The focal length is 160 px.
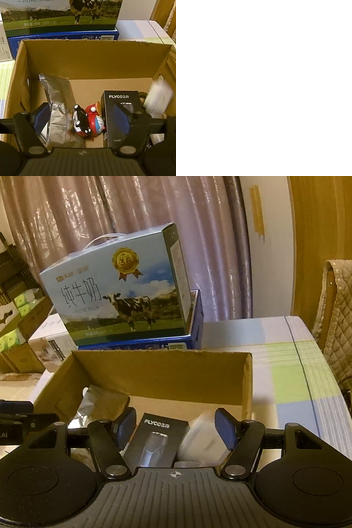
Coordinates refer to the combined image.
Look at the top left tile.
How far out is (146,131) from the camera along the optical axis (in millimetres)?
80

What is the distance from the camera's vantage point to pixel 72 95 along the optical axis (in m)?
0.349

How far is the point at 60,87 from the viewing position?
303mm

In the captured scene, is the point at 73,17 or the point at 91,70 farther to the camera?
the point at 91,70

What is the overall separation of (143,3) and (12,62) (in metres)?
0.635

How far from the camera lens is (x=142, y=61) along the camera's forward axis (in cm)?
35.2

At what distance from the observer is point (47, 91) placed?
27.9 cm

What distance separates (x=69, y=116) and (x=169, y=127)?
20.5 centimetres

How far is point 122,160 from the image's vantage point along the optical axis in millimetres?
58

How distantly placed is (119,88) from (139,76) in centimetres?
6.9

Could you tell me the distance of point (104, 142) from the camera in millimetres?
298

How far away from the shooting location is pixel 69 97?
30.5cm

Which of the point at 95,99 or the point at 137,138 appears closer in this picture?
the point at 137,138

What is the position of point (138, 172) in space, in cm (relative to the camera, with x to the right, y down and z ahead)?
(1.9, 3.3, 5.1)

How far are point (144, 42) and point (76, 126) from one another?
0.699 feet

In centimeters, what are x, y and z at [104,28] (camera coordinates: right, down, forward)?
(4.1, -14.6, 36.4)

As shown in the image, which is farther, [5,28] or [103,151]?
[5,28]

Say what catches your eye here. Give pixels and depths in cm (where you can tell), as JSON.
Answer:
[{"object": "black toy car", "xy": [80, 120], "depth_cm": 26.1}, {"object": "open cardboard box", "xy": [95, 63], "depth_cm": 34.1}, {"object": "silver foil bag", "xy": [57, 102], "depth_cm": 26.6}, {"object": "red figurine", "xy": [96, 117], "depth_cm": 29.6}, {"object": "white plug adapter", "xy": [159, 99]}, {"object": "black FLYCO box", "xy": [119, 109]}]
